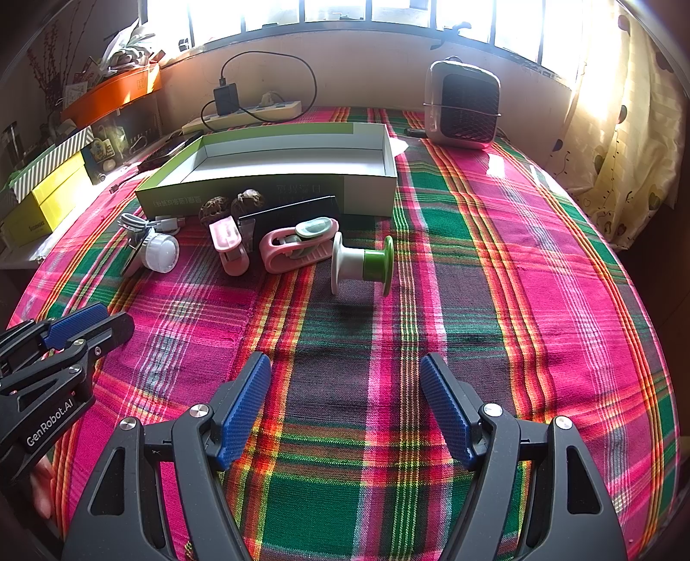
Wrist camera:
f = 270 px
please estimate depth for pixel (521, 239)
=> About 7.4 inches
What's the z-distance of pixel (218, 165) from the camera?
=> About 10.9 inches
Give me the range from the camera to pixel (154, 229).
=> About 6.9 inches
